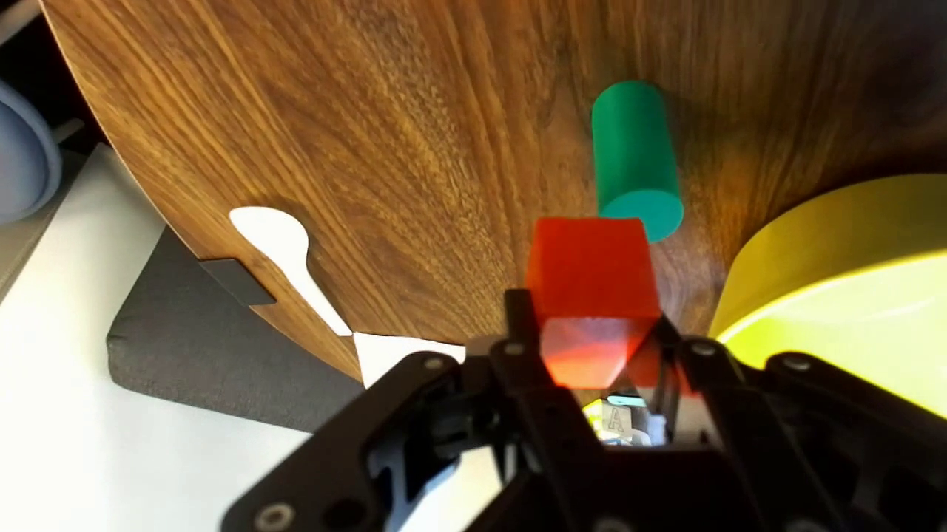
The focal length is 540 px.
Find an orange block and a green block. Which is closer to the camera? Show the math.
Orange block: at (592, 269), depth ≈ 14.0 cm
Green block: at (634, 151), depth ≈ 18.9 cm
Depths: 14.0 < 18.9
Closer: orange block
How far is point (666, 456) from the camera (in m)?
0.095
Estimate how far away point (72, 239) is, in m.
1.620
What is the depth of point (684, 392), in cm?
11.5
